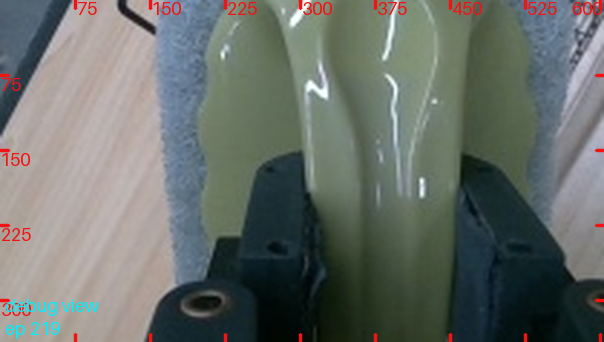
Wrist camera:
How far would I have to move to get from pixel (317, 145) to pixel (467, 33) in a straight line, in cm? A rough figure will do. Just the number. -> 3
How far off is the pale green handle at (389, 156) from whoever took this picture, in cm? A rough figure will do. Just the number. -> 9
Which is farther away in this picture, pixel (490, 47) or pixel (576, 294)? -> pixel (490, 47)
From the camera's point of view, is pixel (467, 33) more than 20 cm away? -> No
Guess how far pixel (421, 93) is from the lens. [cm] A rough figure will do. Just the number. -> 9
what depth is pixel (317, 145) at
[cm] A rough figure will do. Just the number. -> 9
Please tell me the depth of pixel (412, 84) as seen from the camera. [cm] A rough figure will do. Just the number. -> 9
